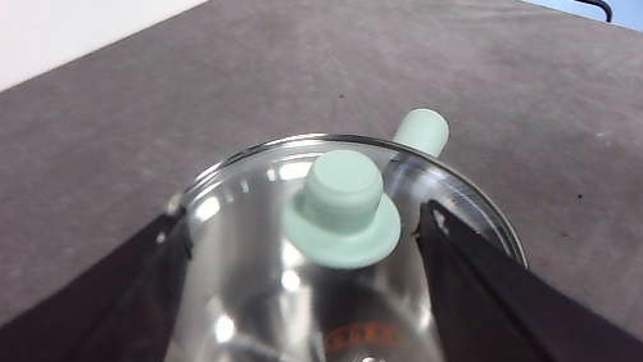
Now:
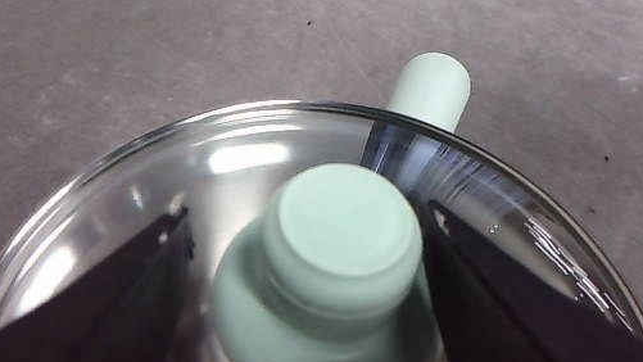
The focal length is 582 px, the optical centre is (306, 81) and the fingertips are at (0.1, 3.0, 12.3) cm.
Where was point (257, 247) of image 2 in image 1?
[304, 197]
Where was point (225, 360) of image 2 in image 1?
[290, 246]
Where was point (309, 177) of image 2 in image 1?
[329, 154]
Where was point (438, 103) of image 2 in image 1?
[425, 142]
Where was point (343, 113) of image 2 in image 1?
[357, 142]
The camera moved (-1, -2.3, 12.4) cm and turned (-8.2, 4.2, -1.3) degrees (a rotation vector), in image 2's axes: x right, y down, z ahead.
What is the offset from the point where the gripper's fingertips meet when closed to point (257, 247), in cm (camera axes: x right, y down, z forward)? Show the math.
Match in image 1: (304, 197)
Lens distortion: small
Without the rotation = (304, 197) rotated by (8.2, -4.2, 1.3) degrees = (260, 112)
Shift in y = 112 - 247 = -135 px
Pixels from centre = 112 - 81 = 31 px
Depth = (focal length * move down - pixels from centre * move ahead) / shift = (582 * (-2.3) - 31 * 12.4) / (-135) = (-1338.6 - 384.4) / (-135) = -1723 / (-135) = 12.8 cm
Right of the camera = (x - centre x) * depth / focal length = (257 - 306) * 12.8 / 582 = -1.1 cm
Down from the camera = (y - centre y) * depth / focal length = (247 - 81) * 12.8 / 582 = 3.7 cm
From the fingertips = (right, down, depth) - fingertips = (-1.1, 3.7, 12.8) - (0.1, 3.0, 12.3) = (-1.2, 0.7, 0.5) cm
Would closing now pinch that exact spot? yes
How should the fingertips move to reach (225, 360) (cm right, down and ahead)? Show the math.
Match in image 1: (290, 246)
Lens distortion: small
Without the rotation = (290, 246) rotated by (8.2, -4.2, 1.3) degrees = (245, 159)
Shift in y = 159 - 360 = -201 px
Pixels from centre = 159 - 81 = 78 px
Depth = (focal length * move down - pixels from centre * move ahead) / shift = (582 * (-2.3) - 78 * 12.4) / (-201) = (-1338.6 - 967.2) / (-201) = -2305.8 / (-201) = 11.5 cm
Right of the camera = (x - centre x) * depth / focal length = (225 - 306) * 11.5 / 582 = -1.6 cm
Down from the camera = (y - centre y) * depth / focal length = (360 - 81) * 11.5 / 582 = 5.5 cm
From the fingertips = (right, down, depth) - fingertips = (-1.6, 5.5, 11.5) - (0.1, 3.0, 12.3) = (-1.7, 2.5, -0.8) cm
Would closing now pinch that exact spot? no
